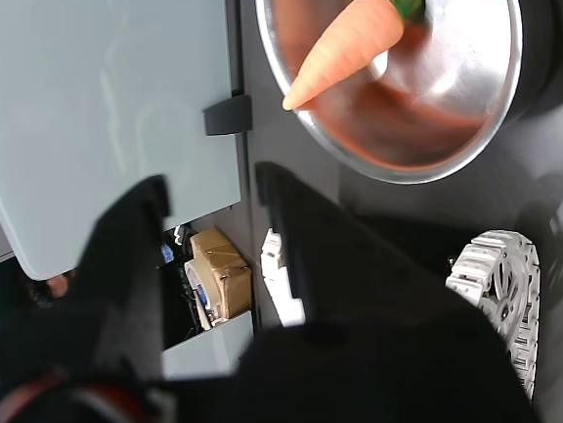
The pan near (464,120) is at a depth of 289mm.
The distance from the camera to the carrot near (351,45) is 279mm.
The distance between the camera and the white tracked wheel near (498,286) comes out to 266mm.
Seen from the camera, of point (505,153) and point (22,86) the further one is point (22,86).
